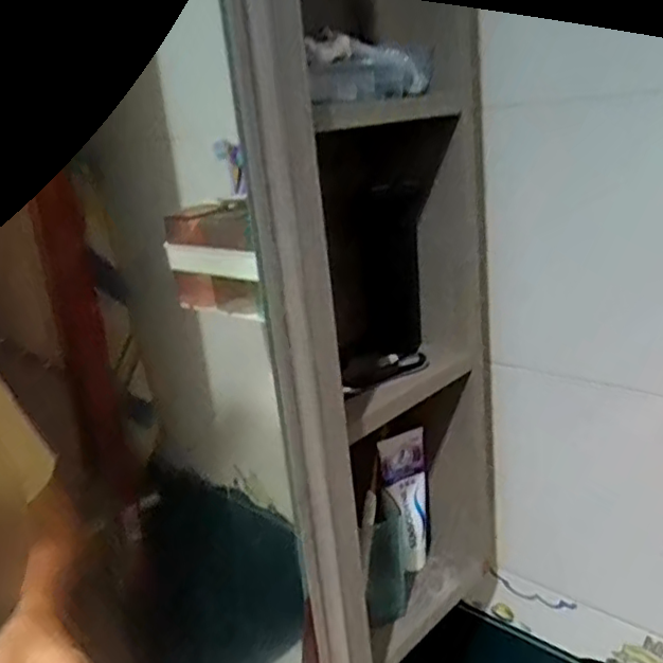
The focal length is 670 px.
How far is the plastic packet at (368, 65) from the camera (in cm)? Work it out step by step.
Endpoints: (307, 65), (432, 61)
True size ≈ 9.6 cm
Apparent size = √((432 − 307)² + (65 − 61)²) = 125 px
Distance = focal length × true size / apparent size = 670 × 9.6 / 125 = 51.5 cm
